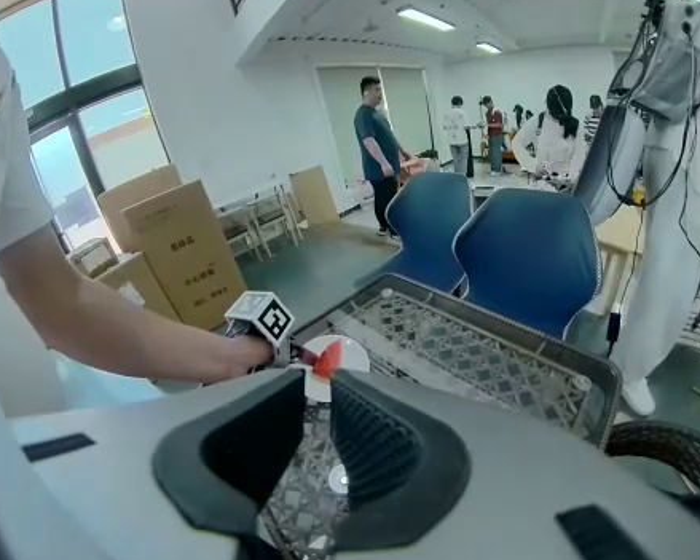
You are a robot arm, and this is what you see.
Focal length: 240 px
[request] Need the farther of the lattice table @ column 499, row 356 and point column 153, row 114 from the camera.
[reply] point column 153, row 114
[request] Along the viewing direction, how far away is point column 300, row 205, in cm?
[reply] ~361 cm
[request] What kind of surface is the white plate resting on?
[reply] A table with a lattice-patterned top
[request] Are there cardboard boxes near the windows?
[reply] Yes, there are.
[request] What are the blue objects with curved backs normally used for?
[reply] Sitting on
